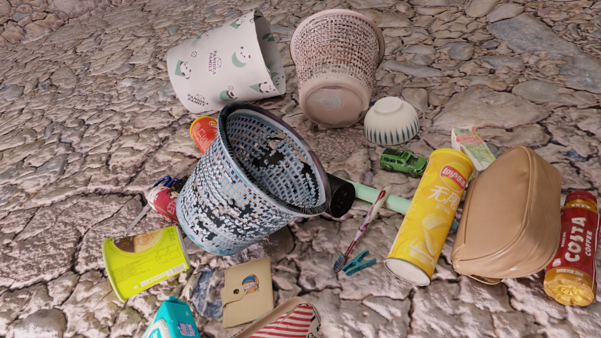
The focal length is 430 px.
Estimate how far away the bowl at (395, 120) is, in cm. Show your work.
Opposite edges: (364, 121), (418, 121)
Physical size across the view ≈ 11.6 cm
Size in the image = 418 − 364 = 54 px
Distance from the camera = focal length × physical size / size in the image = 430 × 11.6 / 54 = 92.4 cm
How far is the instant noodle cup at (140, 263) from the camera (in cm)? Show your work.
Opposite edges: (107, 273), (185, 248)
Physical size across the view ≈ 14.2 cm
Size in the image = √((185 − 107)² + (273 − 248)²) = 82 px
Distance from the camera = focal length × physical size / size in the image = 430 × 14.2 / 82 = 74.5 cm
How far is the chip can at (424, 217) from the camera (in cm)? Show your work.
Opposite edges: (459, 151), (404, 280)
Physical size across the view ≈ 21.7 cm
Size in the image = √((459 − 404)² + (280 − 151)²) = 140 px
Distance from the camera = focal length × physical size / size in the image = 430 × 21.7 / 140 = 66.7 cm
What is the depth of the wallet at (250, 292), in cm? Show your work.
Opposite edges: (247, 261), (247, 324)
Physical size across the view ≈ 10.0 cm
Size in the image = 324 − 261 = 63 px
Distance from the camera = focal length × physical size / size in the image = 430 × 10.0 / 63 = 68.3 cm
